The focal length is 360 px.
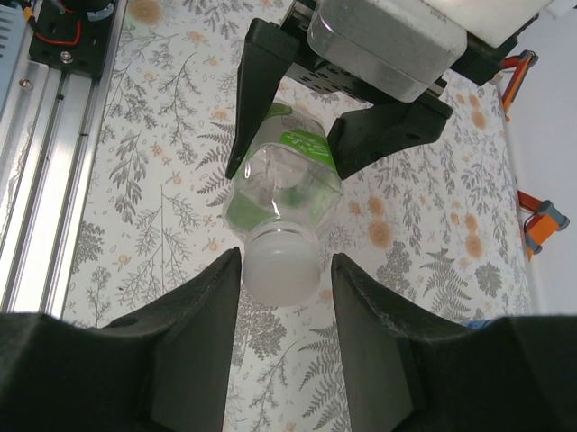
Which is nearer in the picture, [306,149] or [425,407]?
[425,407]

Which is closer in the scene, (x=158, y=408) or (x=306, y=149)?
(x=158, y=408)

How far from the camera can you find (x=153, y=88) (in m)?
0.433

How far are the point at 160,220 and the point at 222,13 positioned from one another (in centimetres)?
31.8

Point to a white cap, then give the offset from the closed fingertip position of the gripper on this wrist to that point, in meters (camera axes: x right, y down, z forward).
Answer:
(281, 263), offset (-0.002, 0.001, -0.006)

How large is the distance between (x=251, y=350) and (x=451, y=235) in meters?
0.375

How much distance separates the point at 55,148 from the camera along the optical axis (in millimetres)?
372

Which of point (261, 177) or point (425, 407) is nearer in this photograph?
point (425, 407)

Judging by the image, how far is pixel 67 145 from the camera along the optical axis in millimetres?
377

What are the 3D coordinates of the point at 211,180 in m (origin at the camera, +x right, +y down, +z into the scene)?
(-0.096, -0.042, 0.433)

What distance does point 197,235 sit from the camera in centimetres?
41.0

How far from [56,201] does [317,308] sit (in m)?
0.317

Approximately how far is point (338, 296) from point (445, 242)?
1.645 feet

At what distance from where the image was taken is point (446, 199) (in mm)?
596

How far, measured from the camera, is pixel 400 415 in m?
0.065

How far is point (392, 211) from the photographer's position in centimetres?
54.0

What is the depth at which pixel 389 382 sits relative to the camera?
0.064 metres

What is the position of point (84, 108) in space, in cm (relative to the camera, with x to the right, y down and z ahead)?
(-23.1, -11.9, 39.4)
